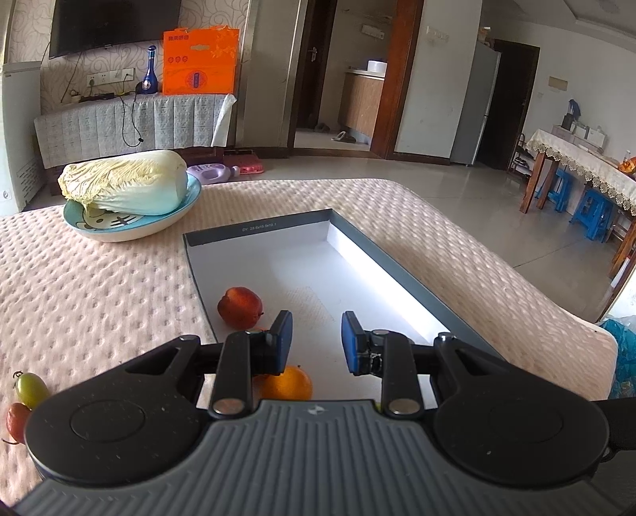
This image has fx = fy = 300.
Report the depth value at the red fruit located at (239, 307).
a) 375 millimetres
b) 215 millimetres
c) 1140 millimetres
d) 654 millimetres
b
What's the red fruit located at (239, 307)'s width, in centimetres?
3.2 centimetres.
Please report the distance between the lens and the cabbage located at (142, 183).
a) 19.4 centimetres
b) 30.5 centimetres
b
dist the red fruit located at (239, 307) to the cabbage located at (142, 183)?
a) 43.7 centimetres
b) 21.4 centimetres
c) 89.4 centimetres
b
